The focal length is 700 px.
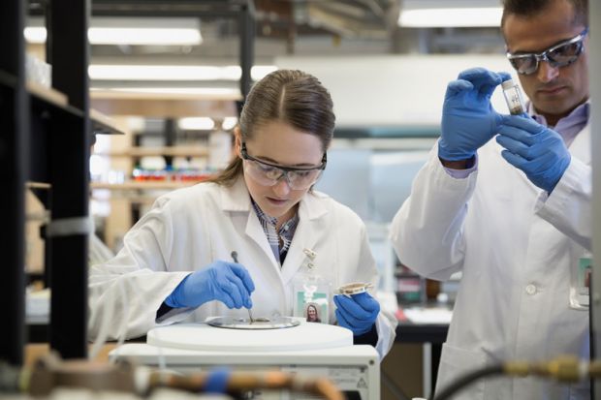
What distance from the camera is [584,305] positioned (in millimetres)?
1562

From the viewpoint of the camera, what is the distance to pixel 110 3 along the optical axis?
4.75m

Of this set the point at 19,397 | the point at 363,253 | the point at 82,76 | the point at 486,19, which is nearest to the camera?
the point at 19,397

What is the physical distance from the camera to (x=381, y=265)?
13.4ft

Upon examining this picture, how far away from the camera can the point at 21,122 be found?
2.67 ft

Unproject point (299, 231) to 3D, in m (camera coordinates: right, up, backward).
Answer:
(0.00, -0.08, -1.79)

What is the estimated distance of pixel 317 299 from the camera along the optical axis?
1.64m

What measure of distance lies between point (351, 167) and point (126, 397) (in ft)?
12.8

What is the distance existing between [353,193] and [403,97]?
56.2 inches

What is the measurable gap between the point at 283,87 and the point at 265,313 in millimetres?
541

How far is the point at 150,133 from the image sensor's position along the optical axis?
10688mm

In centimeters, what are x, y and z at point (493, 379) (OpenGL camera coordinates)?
(46, -43, -167)

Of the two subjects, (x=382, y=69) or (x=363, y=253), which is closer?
(x=363, y=253)

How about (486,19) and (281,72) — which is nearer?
(281,72)

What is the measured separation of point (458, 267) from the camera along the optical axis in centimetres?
188

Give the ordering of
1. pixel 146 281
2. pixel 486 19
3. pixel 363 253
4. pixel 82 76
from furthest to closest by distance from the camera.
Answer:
pixel 486 19 > pixel 363 253 > pixel 146 281 > pixel 82 76

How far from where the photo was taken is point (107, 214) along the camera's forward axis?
361 inches

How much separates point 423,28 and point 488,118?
4821 millimetres

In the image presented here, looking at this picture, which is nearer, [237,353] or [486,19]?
[237,353]

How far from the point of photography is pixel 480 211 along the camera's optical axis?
180 centimetres

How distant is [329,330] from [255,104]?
0.62 metres

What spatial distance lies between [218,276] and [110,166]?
23.4 ft

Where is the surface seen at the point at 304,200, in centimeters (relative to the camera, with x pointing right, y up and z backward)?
(1, 0, -187)
